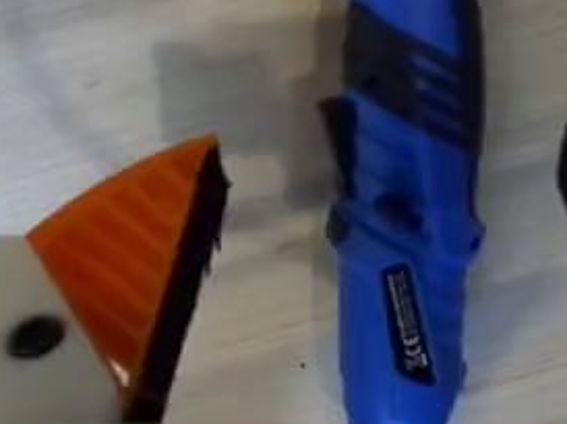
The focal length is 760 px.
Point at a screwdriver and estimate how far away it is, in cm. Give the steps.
Pixel: (402, 205)
Endpoints: (336, 202), (474, 202)
Apparent size = 474 - 336 = 138 px
Physical size ≈ 4.6 cm
Depth = focal length · physical size / apparent size = 760 · 4.6 / 138 = 25.3 cm
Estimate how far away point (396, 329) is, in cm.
25.4
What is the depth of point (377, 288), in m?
0.250
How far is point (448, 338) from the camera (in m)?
0.263
